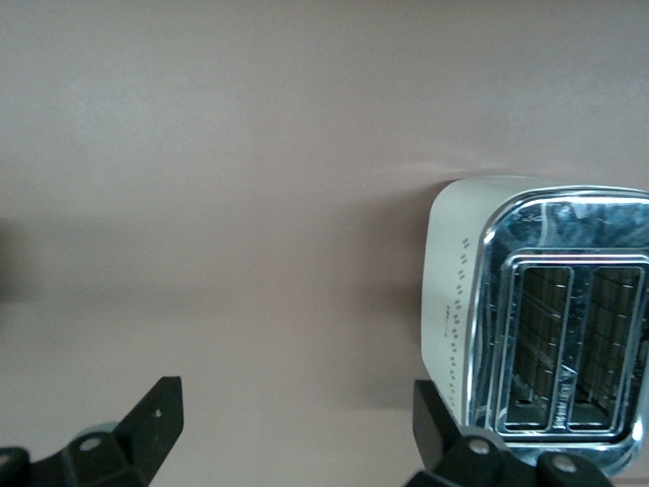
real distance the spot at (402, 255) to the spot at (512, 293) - 7.3 in
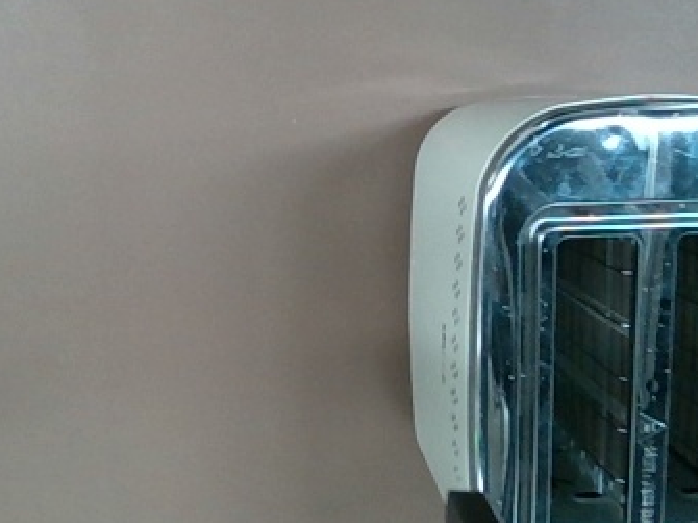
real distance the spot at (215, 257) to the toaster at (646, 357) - 10.4 in
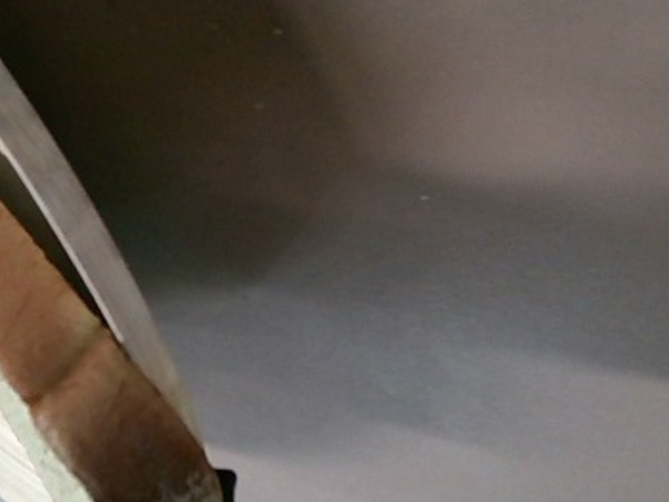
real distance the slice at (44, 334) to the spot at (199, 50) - 3.2 in
